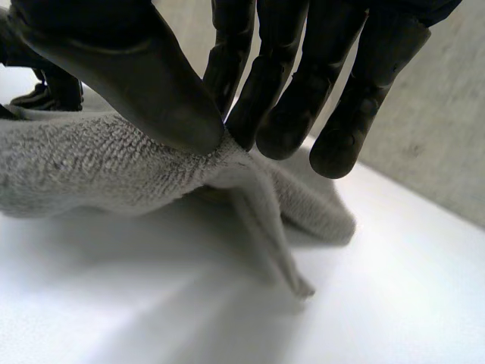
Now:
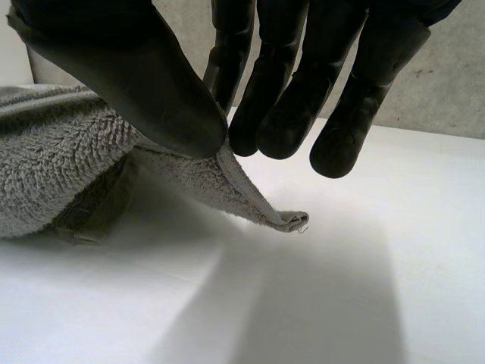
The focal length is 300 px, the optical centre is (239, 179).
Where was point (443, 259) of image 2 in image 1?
out of view
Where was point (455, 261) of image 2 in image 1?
out of view
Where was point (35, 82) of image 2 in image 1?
hidden
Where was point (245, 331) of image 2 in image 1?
out of view
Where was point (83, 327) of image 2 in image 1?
out of view
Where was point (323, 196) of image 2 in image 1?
[412, 340]
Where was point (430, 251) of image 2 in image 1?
out of view
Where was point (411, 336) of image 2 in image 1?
out of view
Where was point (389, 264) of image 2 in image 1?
out of view
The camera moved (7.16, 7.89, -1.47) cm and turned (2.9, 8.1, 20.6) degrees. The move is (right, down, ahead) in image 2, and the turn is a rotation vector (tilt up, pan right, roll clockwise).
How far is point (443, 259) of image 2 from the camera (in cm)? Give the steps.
Match in image 1: out of view, so can't triangulate
Depth ≈ 19.7 cm
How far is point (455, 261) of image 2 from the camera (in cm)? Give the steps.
Match in image 1: out of view, so can't triangulate
Depth ≈ 19.6 cm
